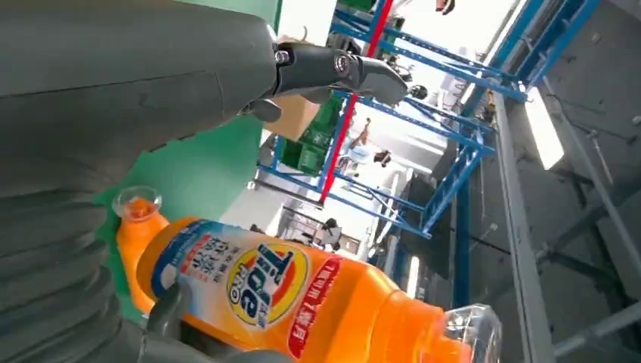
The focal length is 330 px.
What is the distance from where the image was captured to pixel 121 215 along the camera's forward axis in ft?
1.492

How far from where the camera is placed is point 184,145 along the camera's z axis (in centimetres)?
57.7

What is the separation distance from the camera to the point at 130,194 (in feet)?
1.522

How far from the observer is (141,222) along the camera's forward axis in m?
0.457

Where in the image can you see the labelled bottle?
(287, 296)
